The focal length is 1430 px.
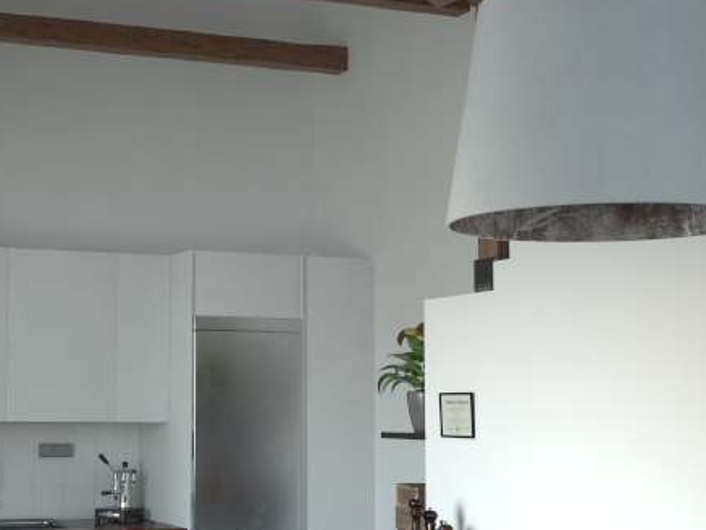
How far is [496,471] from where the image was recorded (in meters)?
5.62

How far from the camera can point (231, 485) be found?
744cm

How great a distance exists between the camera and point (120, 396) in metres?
7.53

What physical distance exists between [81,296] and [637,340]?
138 inches

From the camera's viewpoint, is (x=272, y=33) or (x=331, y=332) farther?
(x=272, y=33)

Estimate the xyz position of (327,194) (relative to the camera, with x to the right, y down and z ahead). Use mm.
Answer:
(-157, -416, 8535)

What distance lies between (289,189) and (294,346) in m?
1.29

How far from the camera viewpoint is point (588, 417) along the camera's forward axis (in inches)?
202

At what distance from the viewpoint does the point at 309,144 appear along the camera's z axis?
343 inches

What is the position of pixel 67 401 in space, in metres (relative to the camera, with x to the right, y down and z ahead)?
(-1.49, 0.72, 7.40)

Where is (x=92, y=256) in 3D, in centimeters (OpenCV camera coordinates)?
(-138, -5, 753)

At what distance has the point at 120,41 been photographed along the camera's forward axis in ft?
25.4

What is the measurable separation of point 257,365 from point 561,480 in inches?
104

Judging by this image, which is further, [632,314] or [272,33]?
[272,33]

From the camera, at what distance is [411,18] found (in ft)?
25.3

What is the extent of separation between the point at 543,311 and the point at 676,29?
7.84 feet

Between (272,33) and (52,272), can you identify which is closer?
(52,272)

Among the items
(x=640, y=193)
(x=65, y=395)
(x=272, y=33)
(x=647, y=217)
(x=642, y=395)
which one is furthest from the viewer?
(x=272, y=33)

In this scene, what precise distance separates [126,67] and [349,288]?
184cm

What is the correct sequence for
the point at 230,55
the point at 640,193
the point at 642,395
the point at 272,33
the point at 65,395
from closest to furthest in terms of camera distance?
the point at 640,193 → the point at 642,395 → the point at 65,395 → the point at 230,55 → the point at 272,33

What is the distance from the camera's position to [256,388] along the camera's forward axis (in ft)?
24.8

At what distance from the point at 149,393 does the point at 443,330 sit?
220 centimetres

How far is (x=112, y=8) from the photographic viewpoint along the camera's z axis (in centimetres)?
820
